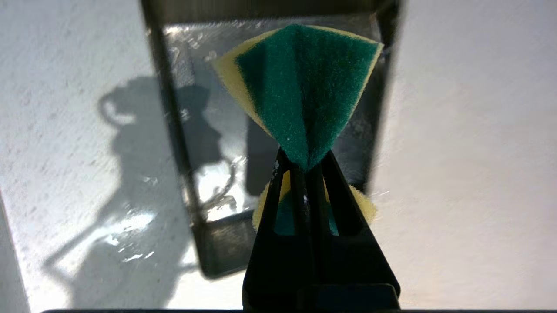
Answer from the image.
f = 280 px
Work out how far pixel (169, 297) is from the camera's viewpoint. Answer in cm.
In camera coordinates, pixel (169, 297) has a depth of 30.8 centimetres.
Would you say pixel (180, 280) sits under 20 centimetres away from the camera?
no
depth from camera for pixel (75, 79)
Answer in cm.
Pixel (75, 79) is at a depth of 29.6 centimetres.
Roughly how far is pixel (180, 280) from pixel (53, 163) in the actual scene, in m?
The real-world distance between pixel (180, 280) and pixel (53, 163) is approximately 0.178 metres.
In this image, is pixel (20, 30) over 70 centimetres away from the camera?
no
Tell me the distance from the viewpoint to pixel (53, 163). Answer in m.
In this image, the depth of pixel (53, 163) is roughly 0.284 metres.
